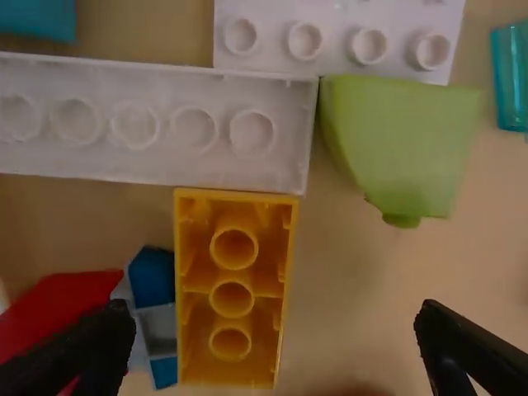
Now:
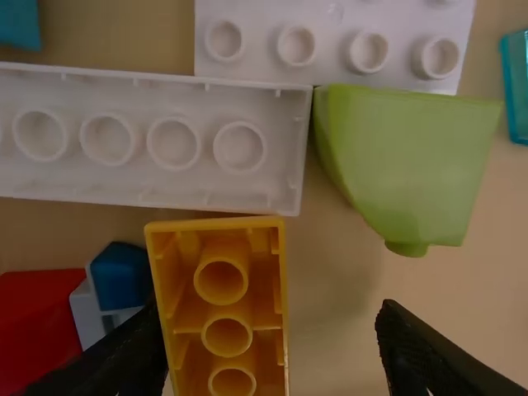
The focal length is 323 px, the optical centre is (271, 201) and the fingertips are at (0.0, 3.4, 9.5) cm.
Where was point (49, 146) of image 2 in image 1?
[83, 131]
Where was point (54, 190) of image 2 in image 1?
[87, 172]
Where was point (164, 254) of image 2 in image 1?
[187, 218]
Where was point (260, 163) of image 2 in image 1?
[271, 147]
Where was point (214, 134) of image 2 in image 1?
[230, 120]
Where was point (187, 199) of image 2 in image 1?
[205, 179]
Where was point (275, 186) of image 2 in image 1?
[285, 168]
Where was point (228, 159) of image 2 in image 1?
[243, 143]
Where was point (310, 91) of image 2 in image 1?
[316, 81]
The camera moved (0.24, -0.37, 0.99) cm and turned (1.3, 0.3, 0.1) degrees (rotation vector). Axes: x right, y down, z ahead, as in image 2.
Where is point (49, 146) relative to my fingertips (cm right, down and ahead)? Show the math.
Same point in image 1: (83, 131)
Lens distortion: small
With the camera's turn undone = (83, 131) rotated by (-1.3, -0.3, -0.1) degrees = (81, 139)
Shift in x = 81 - 49 = 32 px
Pixels from centre = 81 - 271 = -190 px
Depth = (focal length * move right - pixels from centre * move ahead) / shift = (323 * 0.24 - (-190) * 0.99) / 32 = (77.52 - (-188.1)) / 32 = 265.62 / 32 = 8.3 cm
Right of the camera = (x - centre x) * depth / focal length = (49 - 271) * 8.3 / 323 = -5.7 cm
Down from the camera = (y - centre y) * depth / focal length = (146 - 201) * 8.3 / 323 = -1.4 cm
Offset = (right, down, depth) - fingertips = (-5.7, -1.4, 8.3) - (0.0, 3.4, 9.5) = (-5.7, -4.8, -1.2) cm
Would closing now pinch that exact spot? no
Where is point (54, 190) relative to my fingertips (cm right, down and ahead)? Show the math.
Same point in image 1: (87, 172)
Lens distortion: small
With the camera's turn undone = (87, 172) rotated by (-1.3, -0.3, -0.1) degrees = (85, 180)
Shift in x = 85 - 54 = 31 px
Pixels from centre = 85 - 271 = -186 px
Depth = (focal length * move right - pixels from centre * move ahead) / shift = (323 * 0.24 - (-186) * 0.99) / 31 = (77.52 - (-184.14)) / 31 = 261.66 / 31 = 8.4 cm
Right of the camera = (x - centre x) * depth / focal length = (54 - 271) * 8.4 / 323 = -5.6 cm
Down from the camera = (y - centre y) * depth / focal length = (190 - 201) * 8.4 / 323 = -0.3 cm
Offset = (right, down, depth) - fingertips = (-5.6, -0.3, 8.4) - (0.0, 3.4, 9.5) = (-5.6, -3.7, -1.1) cm
Would closing now pinch that exact spot? no
